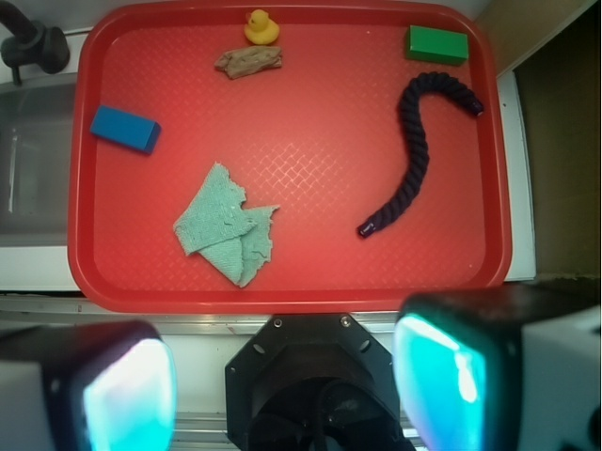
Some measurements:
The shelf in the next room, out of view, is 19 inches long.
Prompt: How far away from the viewer does the wood chip at column 248, row 62 sit? Roughly is fine. Spell it out.
Response: two hundred ninety-eight millimetres

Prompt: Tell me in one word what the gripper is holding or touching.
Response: Nothing

Prompt: What distance separates point column 320, row 208 from the camera? Roughly is fine. Spell it out.
Response: two hundred ninety-six millimetres

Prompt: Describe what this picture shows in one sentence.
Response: A red tray beside a sink holds a yellow toy duck, a piece of wood, a green block, a blue block, a dark twisted rope and a torn green cloth, with a gripper at the bottom of the view.

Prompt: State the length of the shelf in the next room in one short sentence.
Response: The shelf is 19 inches long.

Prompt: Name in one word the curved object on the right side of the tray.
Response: Rope

Prompt: At what distance from the camera does point column 163, row 92 appear? Roughly is fine. Spell it out.
Response: three hundred two millimetres

Prompt: At what distance from the camera does the duck at column 261, row 27 appear? Roughly is fine. Spell it out.
Response: two hundred ninety-two millimetres

